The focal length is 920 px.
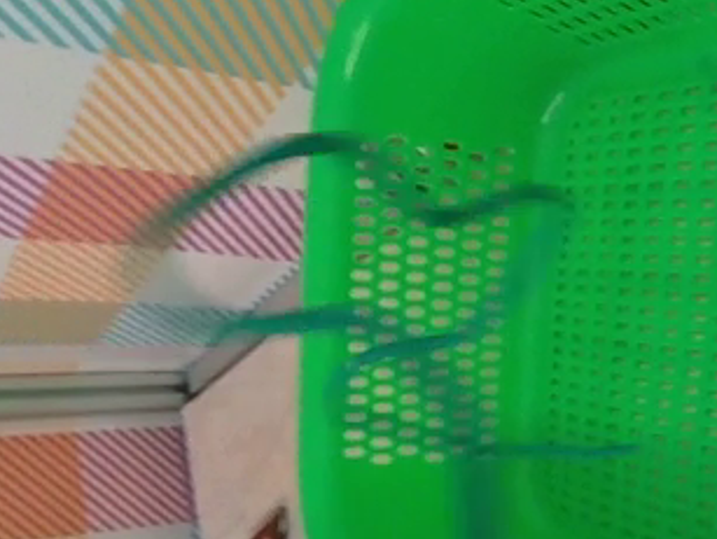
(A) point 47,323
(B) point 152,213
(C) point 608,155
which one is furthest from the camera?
(A) point 47,323

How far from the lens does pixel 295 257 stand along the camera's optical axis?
0.612 metres

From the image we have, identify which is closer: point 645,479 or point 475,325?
point 645,479

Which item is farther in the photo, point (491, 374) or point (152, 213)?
point (152, 213)

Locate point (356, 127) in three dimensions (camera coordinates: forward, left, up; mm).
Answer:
(366, 1, 54)

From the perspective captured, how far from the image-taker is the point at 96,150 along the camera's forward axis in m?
0.459

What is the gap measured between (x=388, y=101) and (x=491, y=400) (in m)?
0.134

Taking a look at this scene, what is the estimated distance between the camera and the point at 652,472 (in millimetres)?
337

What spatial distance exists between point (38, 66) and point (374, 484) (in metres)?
0.221

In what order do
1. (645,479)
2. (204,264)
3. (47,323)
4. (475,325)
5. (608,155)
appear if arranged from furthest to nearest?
1. (47,323)
2. (204,264)
3. (475,325)
4. (608,155)
5. (645,479)

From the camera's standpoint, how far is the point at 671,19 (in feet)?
1.067

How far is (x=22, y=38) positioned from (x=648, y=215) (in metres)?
0.251

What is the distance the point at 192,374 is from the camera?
2.566 ft

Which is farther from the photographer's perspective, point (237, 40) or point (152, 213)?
point (152, 213)

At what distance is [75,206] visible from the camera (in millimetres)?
505

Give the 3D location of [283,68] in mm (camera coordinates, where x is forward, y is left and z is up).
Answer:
(424, 33, 88)

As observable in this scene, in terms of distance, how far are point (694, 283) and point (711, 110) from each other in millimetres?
60

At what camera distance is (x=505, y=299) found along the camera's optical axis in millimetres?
398

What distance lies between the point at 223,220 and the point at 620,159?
0.262 m

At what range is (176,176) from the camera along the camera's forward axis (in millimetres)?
494

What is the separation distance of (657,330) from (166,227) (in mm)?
307

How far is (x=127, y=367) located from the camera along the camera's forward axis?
769mm

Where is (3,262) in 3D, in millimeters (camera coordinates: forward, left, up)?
(552, 210, 3)
